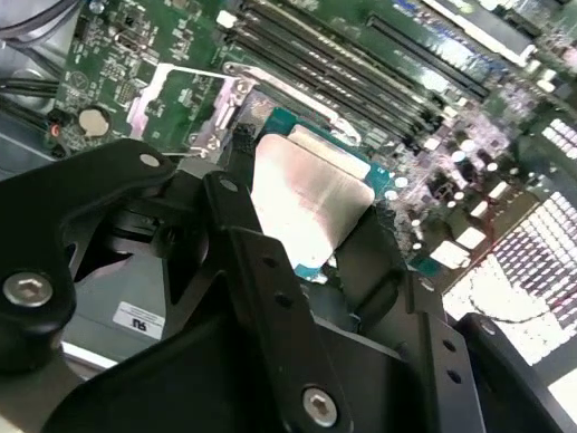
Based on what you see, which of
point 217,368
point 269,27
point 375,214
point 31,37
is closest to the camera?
point 217,368

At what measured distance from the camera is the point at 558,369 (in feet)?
0.699

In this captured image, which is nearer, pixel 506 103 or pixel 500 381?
pixel 500 381

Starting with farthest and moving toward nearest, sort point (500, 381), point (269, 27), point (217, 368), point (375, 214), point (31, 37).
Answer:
point (31, 37)
point (269, 27)
point (375, 214)
point (500, 381)
point (217, 368)

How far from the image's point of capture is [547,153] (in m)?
0.277

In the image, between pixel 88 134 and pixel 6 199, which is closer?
pixel 6 199

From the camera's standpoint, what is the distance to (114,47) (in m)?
0.277

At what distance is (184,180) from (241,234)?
0.031 m

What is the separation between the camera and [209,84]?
0.944ft

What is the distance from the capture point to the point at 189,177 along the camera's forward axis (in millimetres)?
114

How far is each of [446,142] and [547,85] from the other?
0.299ft

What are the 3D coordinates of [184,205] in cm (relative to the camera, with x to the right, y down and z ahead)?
(-2.4, -0.2, 10.3)

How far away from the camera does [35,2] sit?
0.276 m

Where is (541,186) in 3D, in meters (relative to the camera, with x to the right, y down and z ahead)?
(0.162, -0.019, 0.289)

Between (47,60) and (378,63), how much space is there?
0.223 m

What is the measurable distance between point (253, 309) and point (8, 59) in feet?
1.047

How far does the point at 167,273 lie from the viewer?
106 mm

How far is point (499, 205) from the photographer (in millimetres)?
311

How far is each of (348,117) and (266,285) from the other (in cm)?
23.6

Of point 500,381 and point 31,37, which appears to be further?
point 31,37

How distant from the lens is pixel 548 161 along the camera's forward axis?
27.9cm

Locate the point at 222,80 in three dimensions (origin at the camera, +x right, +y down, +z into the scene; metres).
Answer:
(-0.041, -0.084, 0.274)

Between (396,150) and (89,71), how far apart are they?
0.697 ft
